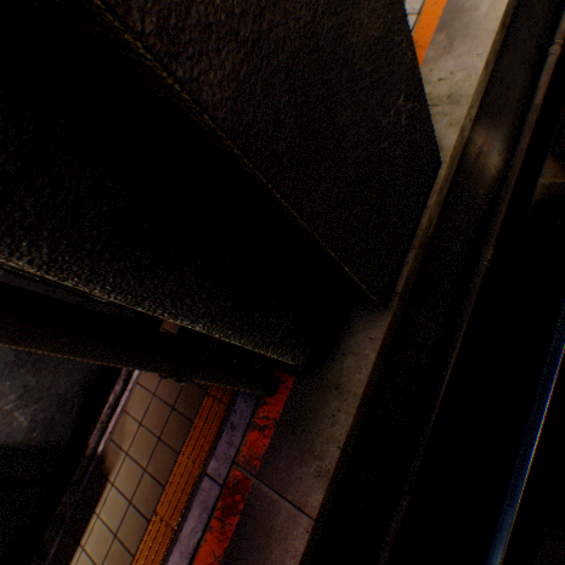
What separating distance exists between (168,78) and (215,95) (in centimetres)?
18

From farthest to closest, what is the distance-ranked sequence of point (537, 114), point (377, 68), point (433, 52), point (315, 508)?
1. point (537, 114)
2. point (433, 52)
3. point (315, 508)
4. point (377, 68)

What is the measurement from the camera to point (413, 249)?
361 centimetres

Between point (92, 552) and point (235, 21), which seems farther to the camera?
point (92, 552)

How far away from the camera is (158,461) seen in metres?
4.12

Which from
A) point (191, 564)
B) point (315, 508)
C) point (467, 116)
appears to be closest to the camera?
point (315, 508)

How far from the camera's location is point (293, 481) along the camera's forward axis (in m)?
3.44

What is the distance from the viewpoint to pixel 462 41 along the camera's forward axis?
4086 millimetres

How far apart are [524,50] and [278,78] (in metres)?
4.55

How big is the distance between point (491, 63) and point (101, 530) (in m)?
6.46

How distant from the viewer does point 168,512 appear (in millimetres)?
3866

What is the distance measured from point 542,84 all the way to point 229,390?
16.2 feet

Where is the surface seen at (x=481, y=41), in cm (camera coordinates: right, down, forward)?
(203, -247, 398)

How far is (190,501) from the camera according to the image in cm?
381

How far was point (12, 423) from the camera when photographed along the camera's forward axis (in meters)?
3.79

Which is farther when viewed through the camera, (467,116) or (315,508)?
(467,116)

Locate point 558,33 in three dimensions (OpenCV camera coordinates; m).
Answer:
(3.26, -2.96, 4.65)

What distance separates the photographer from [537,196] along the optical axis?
4.44 meters

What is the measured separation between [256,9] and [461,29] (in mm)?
3779

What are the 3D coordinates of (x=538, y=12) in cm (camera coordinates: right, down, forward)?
(308, -326, 470)

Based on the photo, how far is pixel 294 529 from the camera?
331cm

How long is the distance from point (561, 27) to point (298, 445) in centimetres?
561

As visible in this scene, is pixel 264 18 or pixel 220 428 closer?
pixel 264 18
